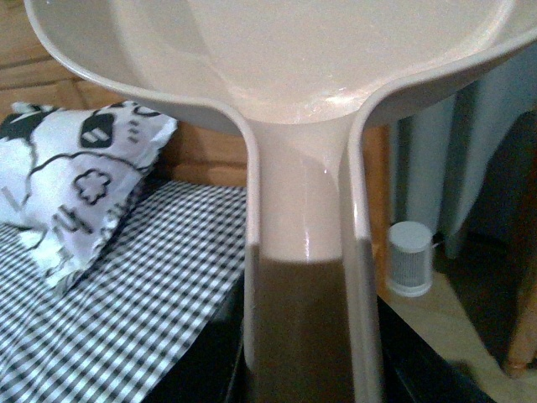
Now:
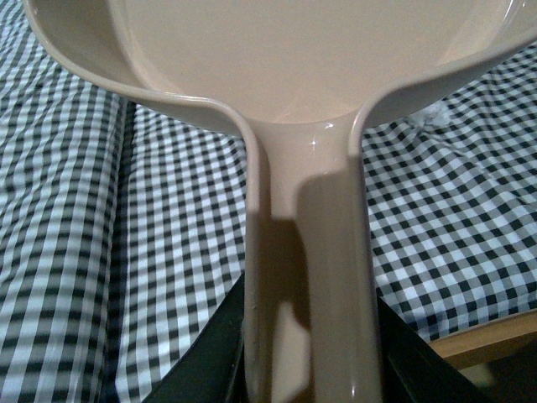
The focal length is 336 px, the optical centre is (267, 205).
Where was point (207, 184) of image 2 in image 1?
hidden
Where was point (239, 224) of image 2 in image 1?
hidden
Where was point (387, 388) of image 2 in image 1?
on the gripper
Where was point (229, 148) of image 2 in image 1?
hidden
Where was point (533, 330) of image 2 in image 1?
out of view
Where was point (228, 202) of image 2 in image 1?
hidden
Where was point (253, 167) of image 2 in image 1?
moved
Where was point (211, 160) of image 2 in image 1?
hidden
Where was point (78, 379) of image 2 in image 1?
out of view
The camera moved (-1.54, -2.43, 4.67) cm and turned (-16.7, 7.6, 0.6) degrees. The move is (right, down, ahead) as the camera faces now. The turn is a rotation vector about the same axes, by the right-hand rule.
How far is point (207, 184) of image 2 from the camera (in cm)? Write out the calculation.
In image 1: hidden, so can't triangulate
Depth ≈ 45.1 cm
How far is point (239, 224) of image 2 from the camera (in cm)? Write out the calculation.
In image 1: hidden, so can't triangulate
Depth ≈ 40.2 cm
